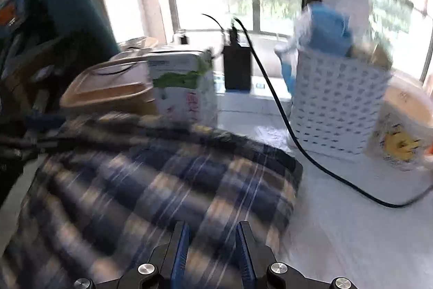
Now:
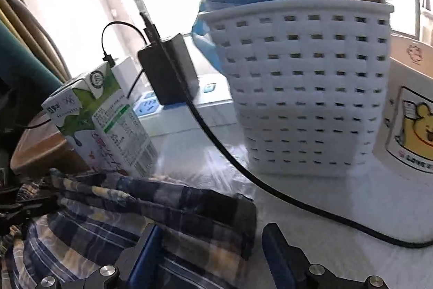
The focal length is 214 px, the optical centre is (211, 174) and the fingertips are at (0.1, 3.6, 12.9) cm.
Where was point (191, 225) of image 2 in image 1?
[271, 165]
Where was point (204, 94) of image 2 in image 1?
[257, 89]
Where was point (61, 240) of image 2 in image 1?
[147, 166]
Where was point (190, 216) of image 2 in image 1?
[271, 160]
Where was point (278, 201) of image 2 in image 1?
[309, 164]
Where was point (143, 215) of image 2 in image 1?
[234, 154]
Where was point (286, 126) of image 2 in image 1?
[321, 120]
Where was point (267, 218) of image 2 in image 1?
[305, 177]
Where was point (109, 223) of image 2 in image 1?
[203, 156]
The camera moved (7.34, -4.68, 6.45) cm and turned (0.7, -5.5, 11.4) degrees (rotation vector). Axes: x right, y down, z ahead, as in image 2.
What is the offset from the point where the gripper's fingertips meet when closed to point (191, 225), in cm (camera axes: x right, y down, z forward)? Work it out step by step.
Match in image 1: (271, 165)
Lens distortion: small
Without the rotation = (271, 165) rotated by (-0.7, 5.5, -11.4) degrees = (291, 153)
Parallax in x = 291 - 191 = 100 px
Pixels from centre = 291 - 211 = 80 px
Depth = (focal length * move right - pixels from centre * move ahead) / parallax = (214 * 7.34 - 80 * 6.45) / 100 = (1570.76 - 516) / 100 = 1054.76 / 100 = 10.5 cm
Right of the camera = (x - centre x) * depth / focal length = (191 - 211) * 10.5 / 214 = -1.0 cm
Down from the camera = (y - centre y) * depth / focal length = (225 - 174) * 10.5 / 214 = 2.5 cm
From the fingertips = (right, down, depth) - fingertips = (-1.0, 2.5, 10.5) - (0.1, 3.6, 12.9) = (-1.1, -1.1, -2.4) cm
Between the fingers? maybe
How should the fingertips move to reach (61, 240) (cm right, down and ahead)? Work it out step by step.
Match in image 1: (147, 166)
Lens distortion: too large to triangulate
Estimated depth ~ 13.7 cm
Right of the camera ~ -12.3 cm
Down from the camera ~ 5.4 cm
From the fingertips = (right, down, depth) - fingertips = (-12.3, 5.4, 13.7) - (0.1, 3.6, 12.9) = (-12.4, 1.8, 0.8) cm
Between the fingers? no
